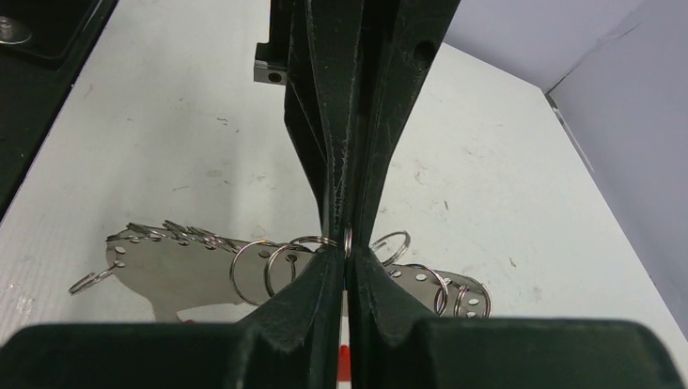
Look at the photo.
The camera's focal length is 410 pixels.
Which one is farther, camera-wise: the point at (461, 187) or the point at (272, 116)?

The point at (461, 187).

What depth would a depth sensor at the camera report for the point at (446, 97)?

59.0 centimetres.

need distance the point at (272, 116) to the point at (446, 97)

30.2 centimetres.

